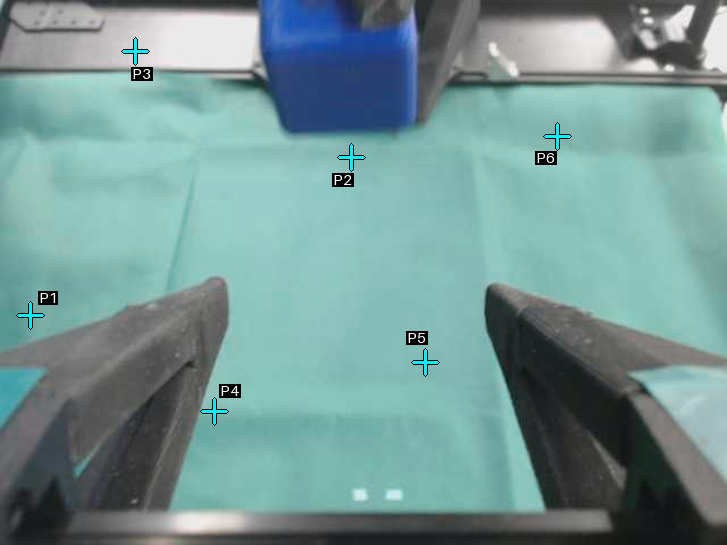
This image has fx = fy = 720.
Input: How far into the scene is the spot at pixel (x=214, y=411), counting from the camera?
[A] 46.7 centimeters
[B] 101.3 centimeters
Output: A
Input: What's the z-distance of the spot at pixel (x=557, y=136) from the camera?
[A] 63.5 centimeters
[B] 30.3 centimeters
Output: A
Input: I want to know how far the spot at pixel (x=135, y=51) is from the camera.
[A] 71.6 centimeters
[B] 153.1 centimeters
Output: A
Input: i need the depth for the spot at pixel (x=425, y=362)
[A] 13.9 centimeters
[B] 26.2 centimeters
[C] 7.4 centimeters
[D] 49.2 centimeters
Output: D
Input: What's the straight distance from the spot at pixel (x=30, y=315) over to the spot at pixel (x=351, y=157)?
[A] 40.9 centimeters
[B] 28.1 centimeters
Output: B
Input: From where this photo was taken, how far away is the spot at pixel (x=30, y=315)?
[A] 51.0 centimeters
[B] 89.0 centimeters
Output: A
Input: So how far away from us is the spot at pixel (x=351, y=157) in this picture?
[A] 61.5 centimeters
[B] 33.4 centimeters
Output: A
